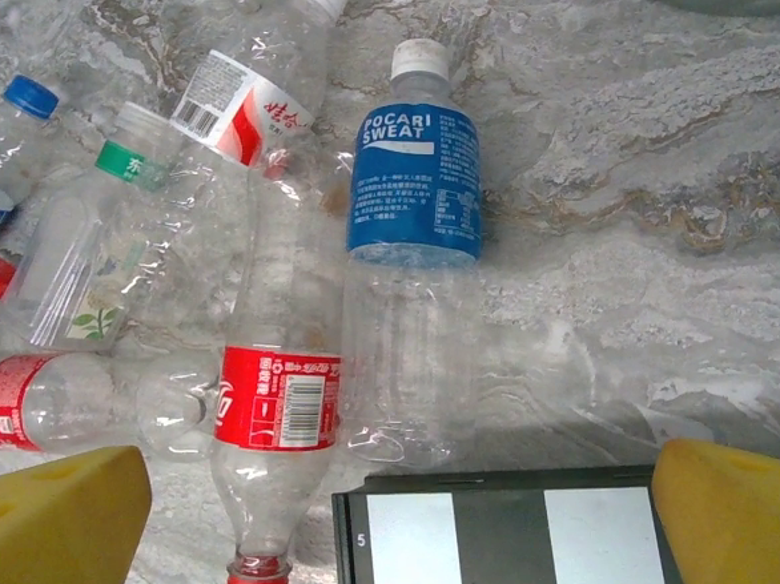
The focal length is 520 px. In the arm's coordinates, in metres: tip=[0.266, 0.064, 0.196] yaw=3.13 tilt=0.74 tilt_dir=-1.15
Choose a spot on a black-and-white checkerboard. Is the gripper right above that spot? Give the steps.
Black-and-white checkerboard: at (503, 538)
Spot straight below the gripper: (528, 413)
Gap right in the picture: about -0.008 m
Gap up in the picture: about -0.048 m
Picture right, in the arm's axes = (cos(yaw), sin(yaw)) = (cos(3.13), sin(3.13)) = (-1.000, 0.012)
Picture up, in the arm's axes = (-sin(yaw), cos(yaw)) = (-0.012, -1.000)
Move = gap right * picture right + gap up * picture up = -0.008 * (-1.000, 0.012) + (-0.048) * (-0.012, -1.000) = (0.009, 0.048) m
New position = tip + move = (0.266, 0.064) + (0.009, 0.048) = (0.275, 0.112) m
Distance to move = sqrt(0.009^2 + 0.048^2) = 0.049 m
Lined up (within 0.02 m)? 0.049 >= 0.02, so no
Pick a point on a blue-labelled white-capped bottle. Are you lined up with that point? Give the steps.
Blue-labelled white-capped bottle: at (417, 178)
Spot straight below the gripper: (528, 413)
Gap right in the picture: about -0.034 m
Gap up in the picture: about 0.107 m
Picture right, in the arm's axes = (cos(yaw), sin(yaw)) = (cos(3.13), sin(3.13)) = (-1.000, 0.012)
Picture up, in the arm's axes = (-sin(yaw), cos(yaw)) = (-0.012, -1.000)
Move = gap right * picture right + gap up * picture up = -0.034 * (-1.000, 0.012) + 0.107 * (-0.012, -1.000) = (0.033, -0.107) m
New position = tip + move = (0.266, 0.064) + (0.033, -0.107) = (0.299, -0.043) m
Distance to move = sqrt(0.033^2 + (-0.107)^2) = 0.112 m
Lined up (within 0.02 m)? 0.112 >= 0.02, so no
